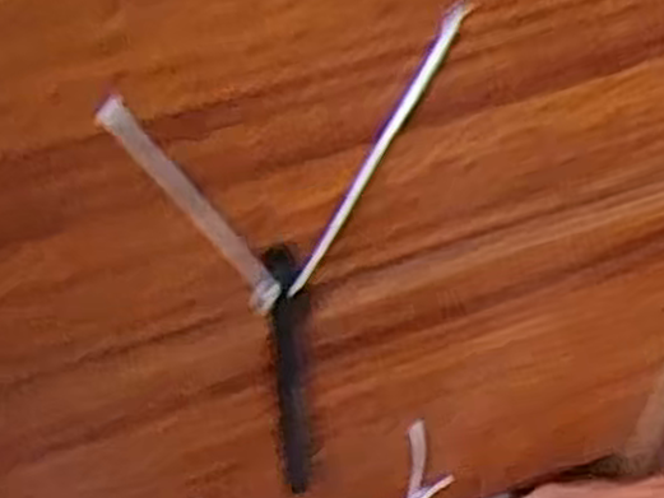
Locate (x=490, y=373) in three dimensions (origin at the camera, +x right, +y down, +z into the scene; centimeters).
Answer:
(6.4, 5.1, 41.2)

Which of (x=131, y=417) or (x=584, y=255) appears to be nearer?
(x=131, y=417)

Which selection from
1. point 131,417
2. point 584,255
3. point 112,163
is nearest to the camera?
point 112,163

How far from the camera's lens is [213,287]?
1.007ft

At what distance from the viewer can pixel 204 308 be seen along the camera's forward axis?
31.2cm

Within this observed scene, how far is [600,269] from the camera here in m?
0.389

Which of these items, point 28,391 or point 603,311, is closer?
point 28,391

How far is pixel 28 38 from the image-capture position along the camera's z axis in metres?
0.225

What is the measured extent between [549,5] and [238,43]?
0.091m

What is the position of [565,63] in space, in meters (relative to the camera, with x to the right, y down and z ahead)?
(0.068, -0.054, 0.303)

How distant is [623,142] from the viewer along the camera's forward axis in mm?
340

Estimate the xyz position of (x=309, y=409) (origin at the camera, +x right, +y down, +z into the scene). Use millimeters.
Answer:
(-8, 59, 373)

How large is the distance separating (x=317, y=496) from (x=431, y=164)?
6.57 inches

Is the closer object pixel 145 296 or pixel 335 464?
pixel 145 296

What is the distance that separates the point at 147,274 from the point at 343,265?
6.7 centimetres

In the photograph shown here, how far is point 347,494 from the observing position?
42.1 centimetres

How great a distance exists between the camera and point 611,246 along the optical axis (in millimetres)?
381

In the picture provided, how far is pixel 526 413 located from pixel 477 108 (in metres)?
0.189

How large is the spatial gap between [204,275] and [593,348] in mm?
196

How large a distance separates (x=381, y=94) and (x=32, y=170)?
3.81 inches

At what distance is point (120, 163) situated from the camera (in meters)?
0.259

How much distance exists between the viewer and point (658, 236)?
388mm

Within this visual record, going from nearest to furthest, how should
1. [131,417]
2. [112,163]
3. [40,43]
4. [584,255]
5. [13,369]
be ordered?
1. [40,43]
2. [112,163]
3. [13,369]
4. [131,417]
5. [584,255]
